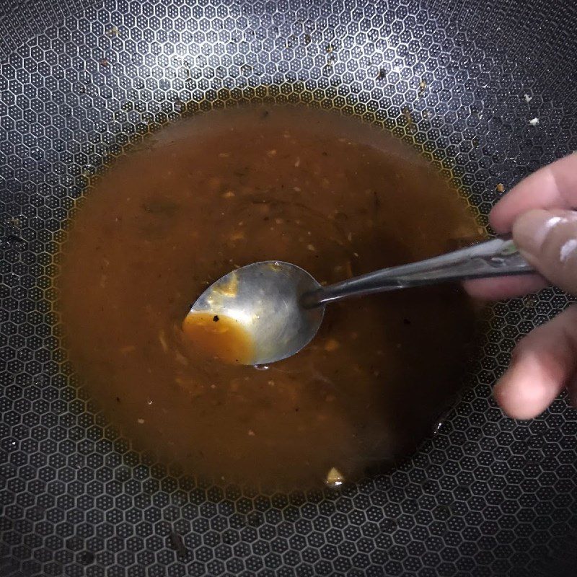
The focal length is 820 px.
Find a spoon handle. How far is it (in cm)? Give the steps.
Position in the image: (431, 272)
Edges: (301, 301), (520, 255)
Size in pixels = √((520 - 301)² + (301 - 255)²) = 224 px
True size ≈ 8.5 cm
Depth = focal length · true size / size in pixels = 820 · 8.5 / 224 = 31.1 cm
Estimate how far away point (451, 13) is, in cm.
42.6
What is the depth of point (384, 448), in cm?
37.6
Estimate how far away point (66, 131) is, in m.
0.414
